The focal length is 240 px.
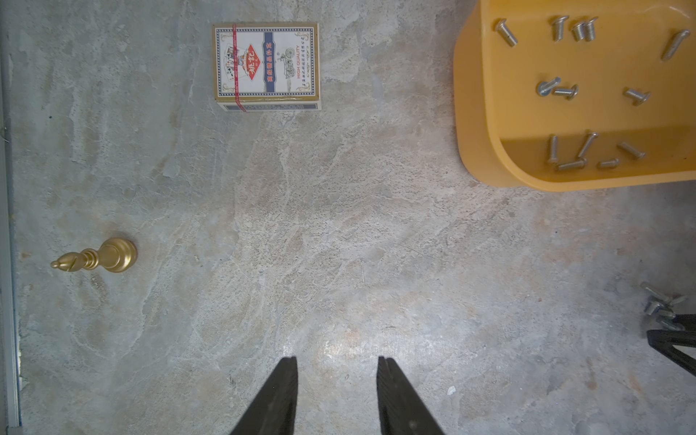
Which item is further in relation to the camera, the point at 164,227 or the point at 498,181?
the point at 164,227

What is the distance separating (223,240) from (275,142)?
0.096 metres

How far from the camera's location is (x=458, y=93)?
201 mm

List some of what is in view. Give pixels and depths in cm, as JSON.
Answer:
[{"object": "printed card box", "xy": [267, 64], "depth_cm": 19.9}]

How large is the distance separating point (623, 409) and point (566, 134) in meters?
0.251

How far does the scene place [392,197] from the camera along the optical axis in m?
0.223

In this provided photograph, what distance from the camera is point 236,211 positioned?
222mm

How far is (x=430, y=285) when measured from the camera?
0.226m

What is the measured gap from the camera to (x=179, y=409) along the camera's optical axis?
22.8 cm

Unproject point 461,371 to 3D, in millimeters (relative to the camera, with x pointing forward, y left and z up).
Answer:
(230, -116, -127)

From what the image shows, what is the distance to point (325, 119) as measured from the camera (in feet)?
0.719

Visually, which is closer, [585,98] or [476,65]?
[476,65]

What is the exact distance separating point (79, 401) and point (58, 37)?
1.013 ft

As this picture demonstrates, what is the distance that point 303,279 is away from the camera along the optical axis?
225 mm

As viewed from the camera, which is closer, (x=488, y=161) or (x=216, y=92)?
(x=488, y=161)

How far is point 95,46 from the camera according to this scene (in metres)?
0.214

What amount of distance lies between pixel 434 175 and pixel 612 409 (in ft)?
0.890

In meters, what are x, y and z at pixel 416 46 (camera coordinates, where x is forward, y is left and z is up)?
(0.218, -0.070, 0.152)
